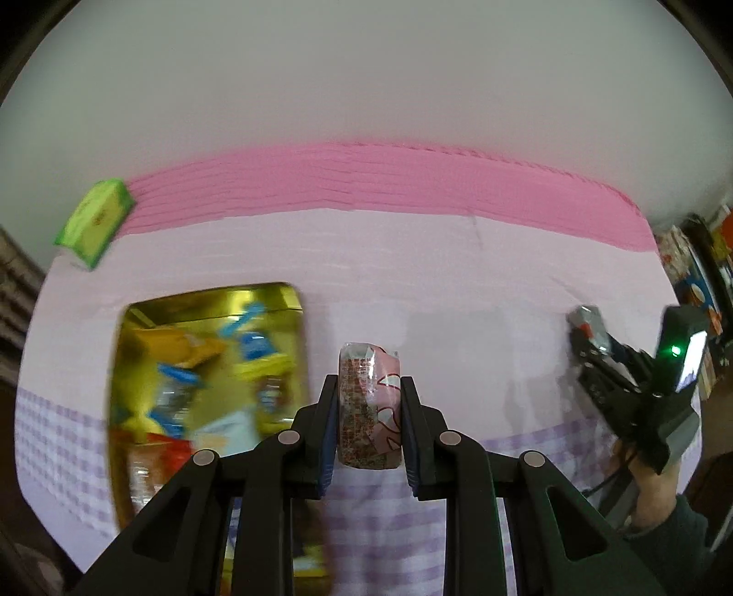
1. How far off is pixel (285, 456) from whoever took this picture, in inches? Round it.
3 inches
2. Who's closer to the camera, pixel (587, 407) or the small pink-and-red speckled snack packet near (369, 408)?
the small pink-and-red speckled snack packet near (369, 408)
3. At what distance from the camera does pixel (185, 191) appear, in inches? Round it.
12 inches
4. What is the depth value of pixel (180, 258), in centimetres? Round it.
26 centimetres
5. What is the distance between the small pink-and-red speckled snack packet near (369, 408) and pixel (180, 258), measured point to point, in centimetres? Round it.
28 centimetres
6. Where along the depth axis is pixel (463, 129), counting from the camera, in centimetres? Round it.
34 centimetres
